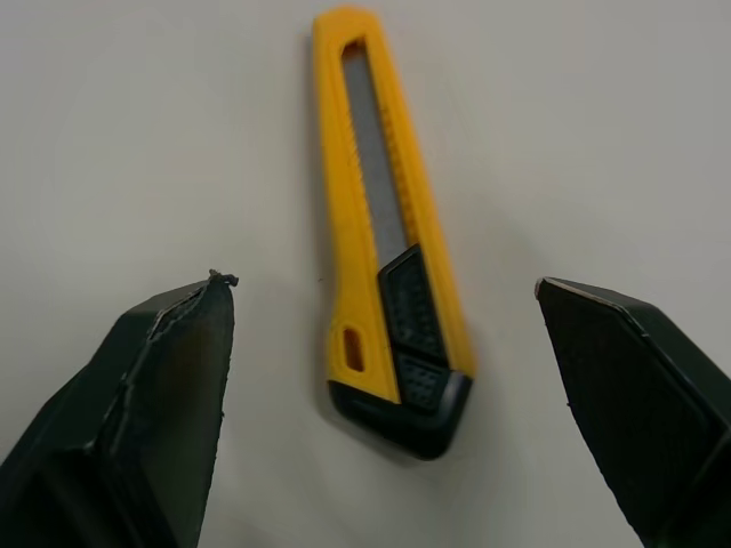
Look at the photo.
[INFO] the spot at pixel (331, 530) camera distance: 4.1 inches
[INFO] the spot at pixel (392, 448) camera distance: 4.4 inches
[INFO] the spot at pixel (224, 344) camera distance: 3.6 inches
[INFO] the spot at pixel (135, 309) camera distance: 2.8 inches
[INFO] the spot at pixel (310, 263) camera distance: 5.2 inches
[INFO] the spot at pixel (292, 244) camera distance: 5.3 inches
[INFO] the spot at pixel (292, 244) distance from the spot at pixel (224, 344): 2.0 inches
